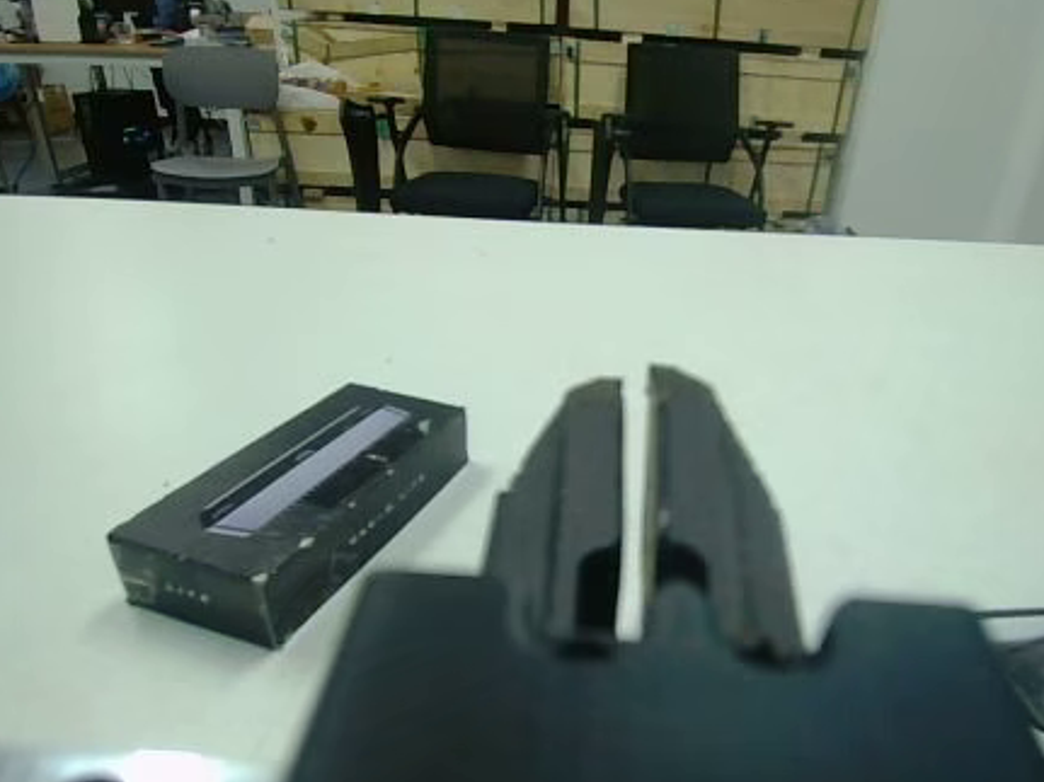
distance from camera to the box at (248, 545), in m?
0.199 m
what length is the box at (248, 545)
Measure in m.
0.116 m
